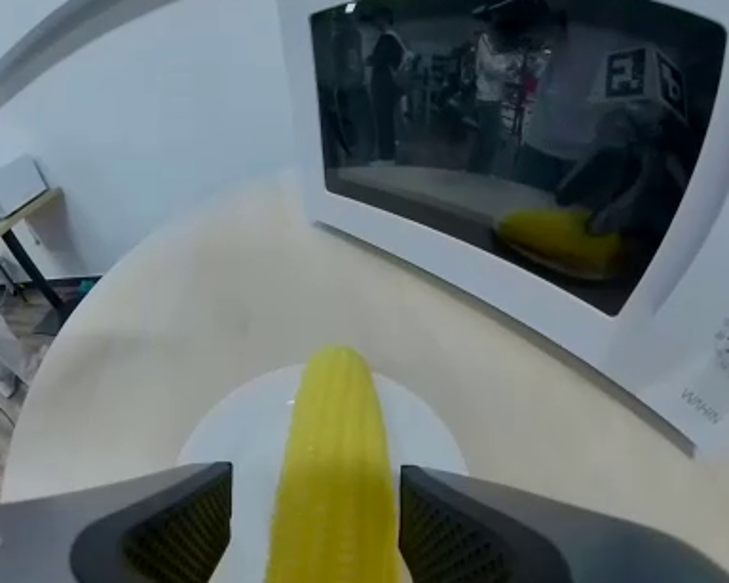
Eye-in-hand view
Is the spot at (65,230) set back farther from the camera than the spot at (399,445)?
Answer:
Yes
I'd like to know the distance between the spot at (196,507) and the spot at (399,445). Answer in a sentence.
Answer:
I'd say 0.112 metres.
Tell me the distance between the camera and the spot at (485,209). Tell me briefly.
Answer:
Approximately 0.197 metres.
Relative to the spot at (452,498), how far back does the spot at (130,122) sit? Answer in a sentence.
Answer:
It's 0.867 metres farther away.
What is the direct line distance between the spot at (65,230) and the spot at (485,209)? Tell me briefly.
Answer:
Estimated: 2.237 metres.
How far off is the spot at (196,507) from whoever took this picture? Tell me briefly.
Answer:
Roughly 0.054 metres.
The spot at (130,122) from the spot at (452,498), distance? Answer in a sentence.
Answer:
It comes to 1.566 metres.
